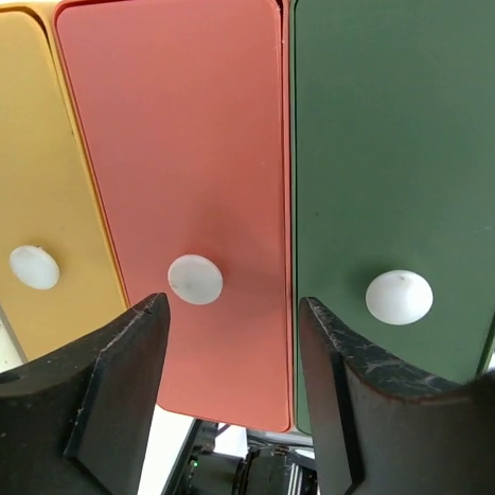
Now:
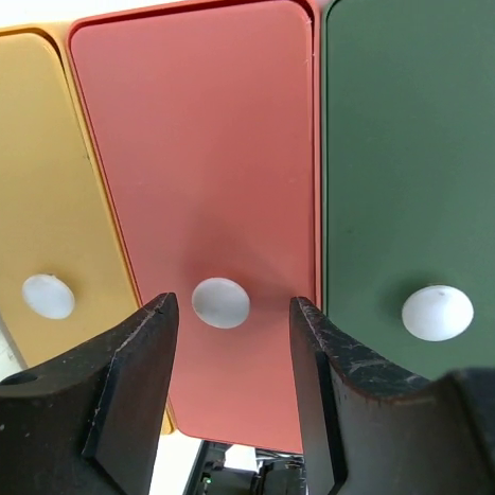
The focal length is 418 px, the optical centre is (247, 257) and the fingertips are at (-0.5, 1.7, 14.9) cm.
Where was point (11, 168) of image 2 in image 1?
[1, 141]
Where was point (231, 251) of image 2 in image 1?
[205, 230]
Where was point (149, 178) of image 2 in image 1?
[129, 156]
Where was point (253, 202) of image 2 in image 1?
[226, 183]
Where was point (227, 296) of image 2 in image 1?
[201, 273]
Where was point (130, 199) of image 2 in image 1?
[112, 175]
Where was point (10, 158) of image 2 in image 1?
[0, 132]
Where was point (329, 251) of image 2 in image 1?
[297, 233]
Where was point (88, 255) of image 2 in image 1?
[72, 229]
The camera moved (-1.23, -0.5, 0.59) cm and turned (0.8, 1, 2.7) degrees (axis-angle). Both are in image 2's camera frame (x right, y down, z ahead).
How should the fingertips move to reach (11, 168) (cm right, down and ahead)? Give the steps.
Same point in image 1: (1, 141)
Lens distortion: small
Without the rotation = (1, 141) rotated by (-0.8, -1, -2.7) degrees = (-13, 158)
Shift in x = -13 − 11 = -24 px
Pixels from centre = -13 − 247 = -260 px
Depth = (focal length × move right − pixels from centre × move ahead) / shift = (418 × (-1.23) − (-260) × 0.59) / (-24) = (-514.14 − (-153.4)) / (-24) = -360.74 / (-24) = 15.0 cm
Right of the camera = (x − centre x) × depth / focal length = (11 − 247) × 15.0 / 418 = -8.5 cm
Down from the camera = (y − centre y) × depth / focal length = (168 − 257) × 15.0 / 418 = -3.2 cm
Offset = (right, down, depth) − fingertips = (-8.5, -3.2, 15.0) − (-0.5, 1.7, 14.9) = (-8.0, -4.9, 0.1) cm
Between the fingers? no
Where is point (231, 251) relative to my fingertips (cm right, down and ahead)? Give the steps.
Same point in image 1: (205, 230)
Lens distortion: small
Without the rotation = (205, 230) rotated by (-0.8, -1, -2.7) degrees = (197, 238)
Shift in x = 197 − 231 = -34 px
Pixels from centre = 197 − 247 = -50 px
Depth = (focal length × move right − pixels from centre × move ahead) / shift = (418 × (-1.23) − (-50) × 0.59) / (-34) = (-514.14 − (-29.5)) / (-34) = -484.64 / (-34) = 14.3 cm
Right of the camera = (x − centre x) × depth / focal length = (231 − 247) × 14.3 / 418 = -0.5 cm
Down from the camera = (y − centre y) × depth / focal length = (251 − 257) × 14.3 / 418 = -0.2 cm
Offset = (right, down, depth) − fingertips = (-0.5, -0.2, 14.3) − (-0.5, 1.7, 14.9) = (0.0, -1.9, -0.6) cm
Between the fingers? maybe
